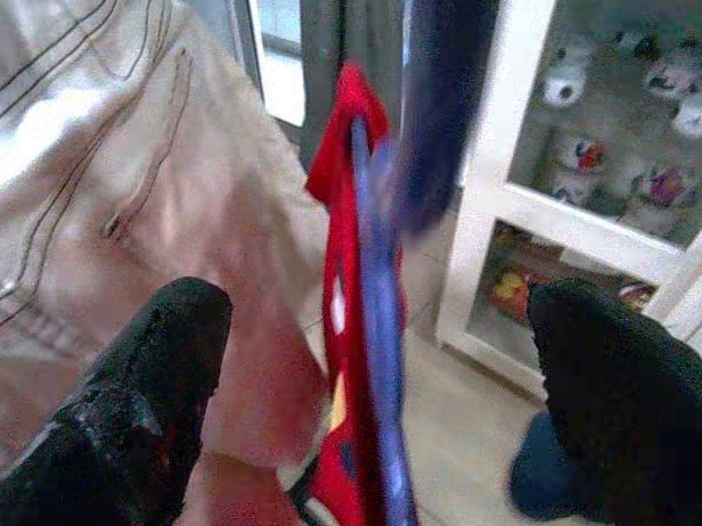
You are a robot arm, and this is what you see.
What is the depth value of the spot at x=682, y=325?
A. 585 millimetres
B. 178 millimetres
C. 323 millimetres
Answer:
A
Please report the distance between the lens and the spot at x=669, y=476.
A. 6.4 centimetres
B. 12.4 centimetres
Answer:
A
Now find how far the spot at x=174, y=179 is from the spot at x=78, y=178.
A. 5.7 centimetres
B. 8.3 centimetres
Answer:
A
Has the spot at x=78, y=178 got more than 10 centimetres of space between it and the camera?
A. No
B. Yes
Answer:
B
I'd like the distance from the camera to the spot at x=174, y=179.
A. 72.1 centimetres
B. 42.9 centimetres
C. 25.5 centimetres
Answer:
C
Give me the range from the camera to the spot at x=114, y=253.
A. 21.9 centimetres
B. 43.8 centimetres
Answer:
A
